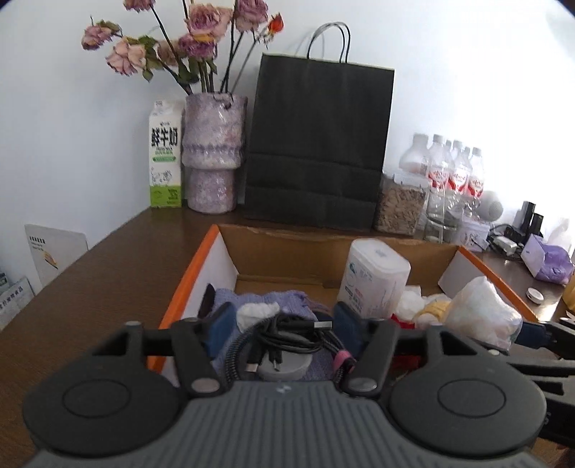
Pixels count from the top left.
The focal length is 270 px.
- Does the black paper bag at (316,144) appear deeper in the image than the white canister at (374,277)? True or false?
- true
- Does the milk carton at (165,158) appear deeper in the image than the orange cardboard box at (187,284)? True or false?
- true
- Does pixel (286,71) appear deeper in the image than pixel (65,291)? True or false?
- true
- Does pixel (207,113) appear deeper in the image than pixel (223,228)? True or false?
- true
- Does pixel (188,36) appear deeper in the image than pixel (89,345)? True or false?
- true
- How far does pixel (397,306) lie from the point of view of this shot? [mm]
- 239 mm
